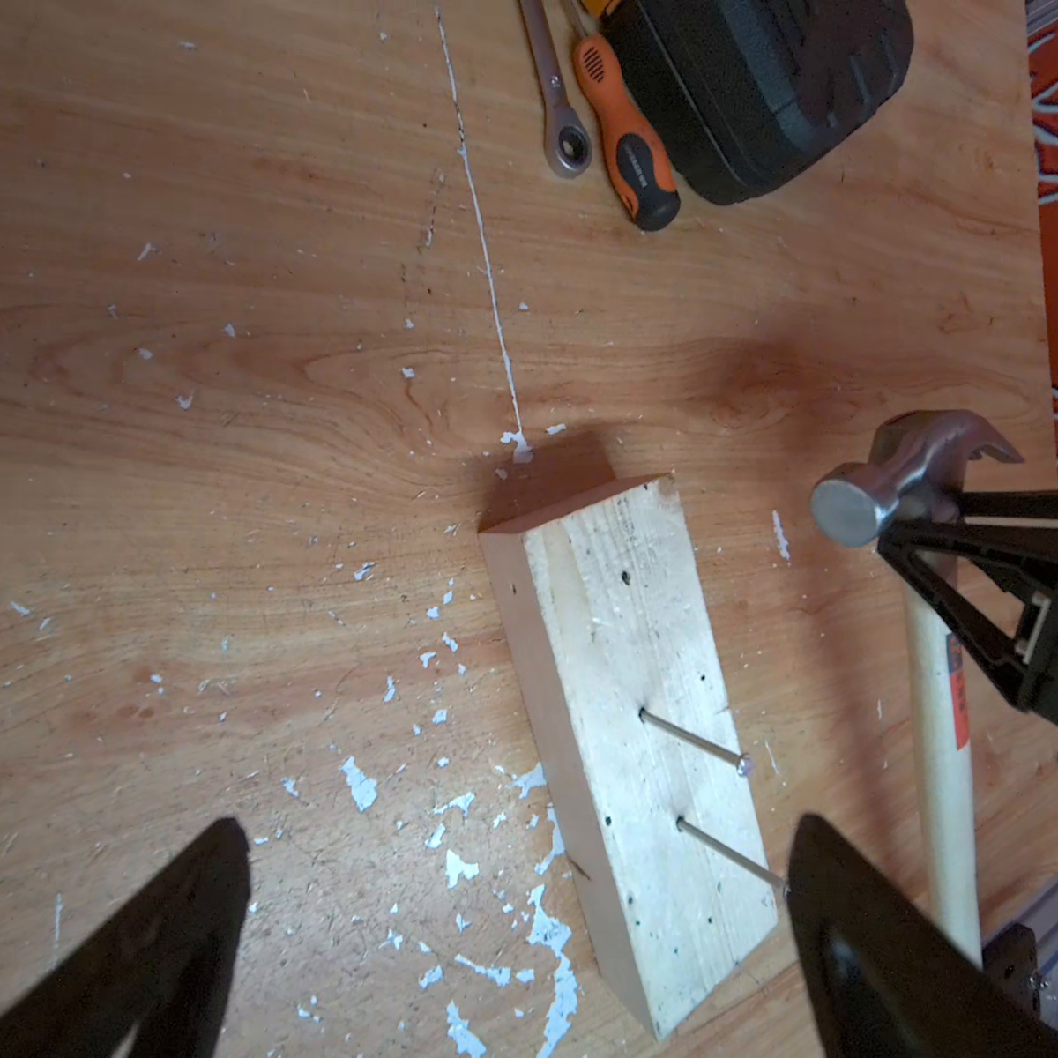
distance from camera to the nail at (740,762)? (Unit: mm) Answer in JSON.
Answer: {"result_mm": 194}
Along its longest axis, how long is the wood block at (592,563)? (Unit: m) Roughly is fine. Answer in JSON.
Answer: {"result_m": 0.20}
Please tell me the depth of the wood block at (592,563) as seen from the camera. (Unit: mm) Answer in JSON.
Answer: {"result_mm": 229}
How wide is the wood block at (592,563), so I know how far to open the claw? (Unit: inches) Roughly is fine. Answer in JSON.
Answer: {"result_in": 3}
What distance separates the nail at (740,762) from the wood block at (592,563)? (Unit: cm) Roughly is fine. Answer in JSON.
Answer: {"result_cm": 8}
